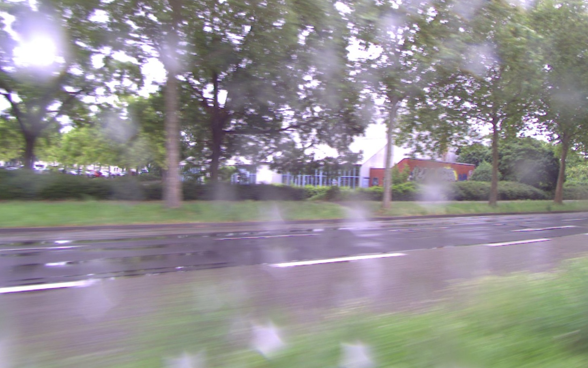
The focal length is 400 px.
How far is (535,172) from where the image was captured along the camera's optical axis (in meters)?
46.7

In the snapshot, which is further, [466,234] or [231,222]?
[231,222]

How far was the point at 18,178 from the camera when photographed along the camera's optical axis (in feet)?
65.6

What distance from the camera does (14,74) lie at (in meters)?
22.1

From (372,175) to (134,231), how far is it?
3614 centimetres

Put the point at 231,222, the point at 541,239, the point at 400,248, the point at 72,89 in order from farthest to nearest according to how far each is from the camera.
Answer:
the point at 72,89
the point at 231,222
the point at 541,239
the point at 400,248

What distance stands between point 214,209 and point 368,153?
30.6 m

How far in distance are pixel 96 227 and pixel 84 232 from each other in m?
0.53

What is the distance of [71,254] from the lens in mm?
7666

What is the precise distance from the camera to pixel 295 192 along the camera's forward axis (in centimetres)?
2704

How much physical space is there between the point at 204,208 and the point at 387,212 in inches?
349

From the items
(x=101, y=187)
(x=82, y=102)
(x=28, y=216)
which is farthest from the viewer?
(x=82, y=102)

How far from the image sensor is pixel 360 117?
29300mm

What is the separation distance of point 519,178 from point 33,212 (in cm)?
5017

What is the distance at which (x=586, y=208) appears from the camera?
28.4 meters

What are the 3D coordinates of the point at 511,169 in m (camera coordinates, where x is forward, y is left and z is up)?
(47.64, -26.63, 1.72)

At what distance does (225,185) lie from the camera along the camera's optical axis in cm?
2481

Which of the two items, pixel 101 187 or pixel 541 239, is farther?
pixel 101 187

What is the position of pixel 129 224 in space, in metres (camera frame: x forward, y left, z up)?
(12.95, 5.21, -1.24)

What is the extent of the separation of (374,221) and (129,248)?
32.2 ft

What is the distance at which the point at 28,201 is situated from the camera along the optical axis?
16.1 meters

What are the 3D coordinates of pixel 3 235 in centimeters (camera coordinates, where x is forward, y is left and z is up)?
(1163, 813, -140)

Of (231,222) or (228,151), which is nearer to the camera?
(231,222)
